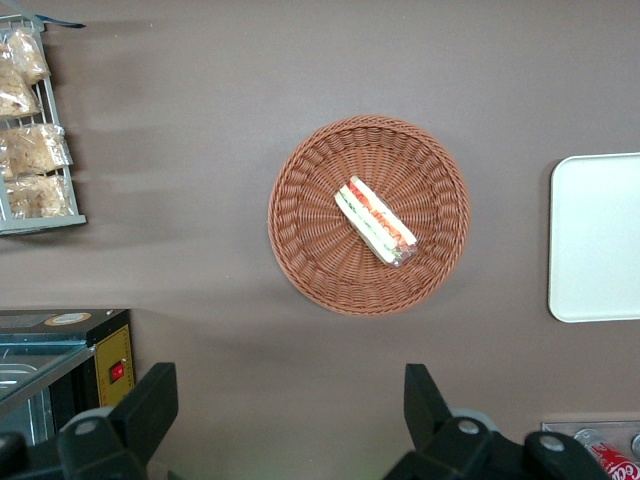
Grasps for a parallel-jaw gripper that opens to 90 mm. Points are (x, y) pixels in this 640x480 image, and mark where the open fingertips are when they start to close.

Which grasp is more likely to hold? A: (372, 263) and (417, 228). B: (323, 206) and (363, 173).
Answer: A

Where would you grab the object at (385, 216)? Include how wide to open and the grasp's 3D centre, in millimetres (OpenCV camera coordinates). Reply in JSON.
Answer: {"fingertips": [[356, 245], [399, 207]], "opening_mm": 77, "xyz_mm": [75, -25, 528]}

